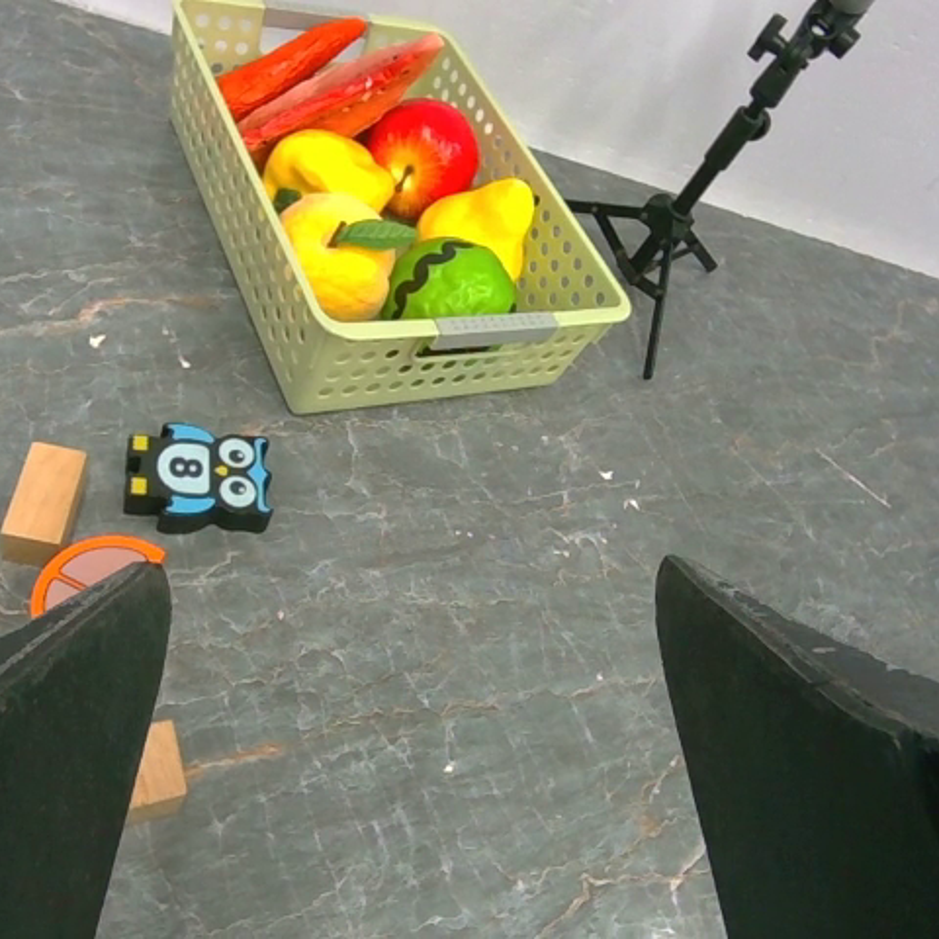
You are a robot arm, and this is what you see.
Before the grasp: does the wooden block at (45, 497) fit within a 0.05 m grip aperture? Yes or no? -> Yes
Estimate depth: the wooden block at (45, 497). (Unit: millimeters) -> 369
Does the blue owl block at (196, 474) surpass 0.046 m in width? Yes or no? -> Yes
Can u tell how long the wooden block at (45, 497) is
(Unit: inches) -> 2.1
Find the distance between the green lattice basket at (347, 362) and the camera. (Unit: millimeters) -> 440
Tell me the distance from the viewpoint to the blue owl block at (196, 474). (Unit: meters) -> 0.411
